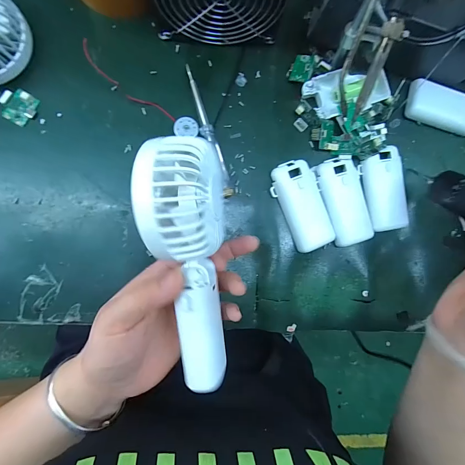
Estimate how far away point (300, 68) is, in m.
0.305
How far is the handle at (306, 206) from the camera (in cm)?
30.5
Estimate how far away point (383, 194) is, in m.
0.312
